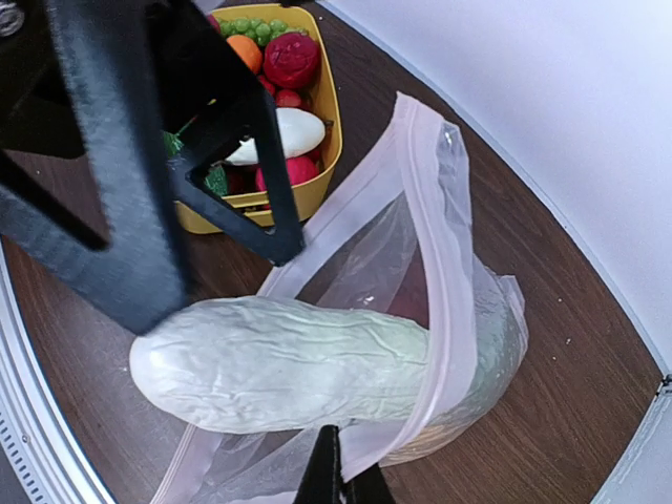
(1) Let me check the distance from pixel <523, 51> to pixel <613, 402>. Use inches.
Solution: 20.4 inches
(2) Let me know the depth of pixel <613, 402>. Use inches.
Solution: Roughly 15.2 inches.
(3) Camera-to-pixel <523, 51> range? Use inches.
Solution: Estimated at 15.4 inches.
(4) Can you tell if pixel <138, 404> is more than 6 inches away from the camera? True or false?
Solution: True
